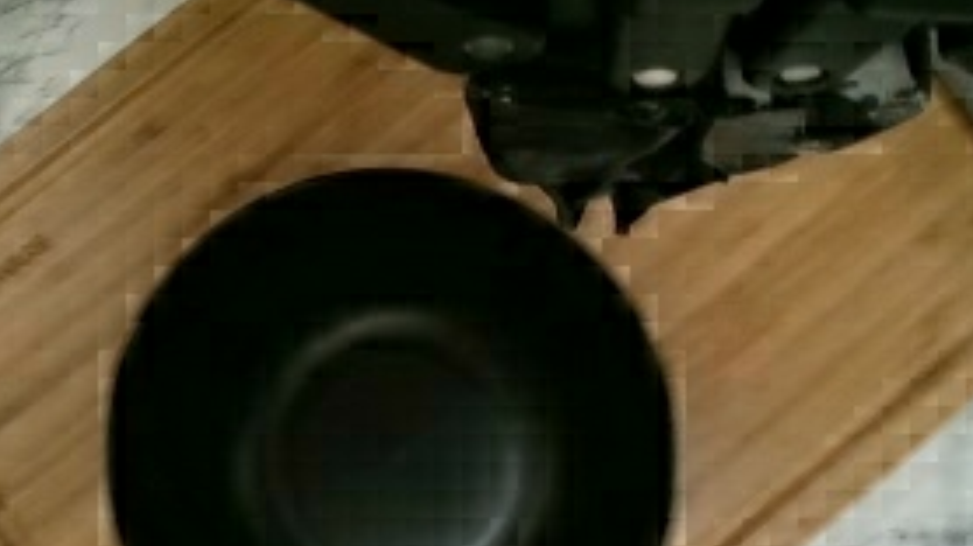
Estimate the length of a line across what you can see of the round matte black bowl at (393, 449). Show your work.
Physical size ~ 16.5 cm
Edges: (110, 456), (673, 456)
Apparent size = 673 - 110 = 563 px
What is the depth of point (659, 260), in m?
0.389
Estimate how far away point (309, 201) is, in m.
0.336
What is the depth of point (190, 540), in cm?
34.0
